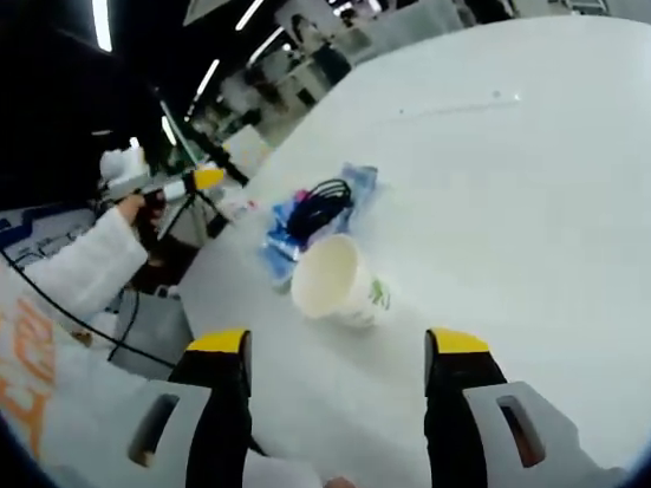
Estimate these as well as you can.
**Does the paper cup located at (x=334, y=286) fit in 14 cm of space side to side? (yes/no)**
yes

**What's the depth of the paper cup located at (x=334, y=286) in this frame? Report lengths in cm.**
20.4

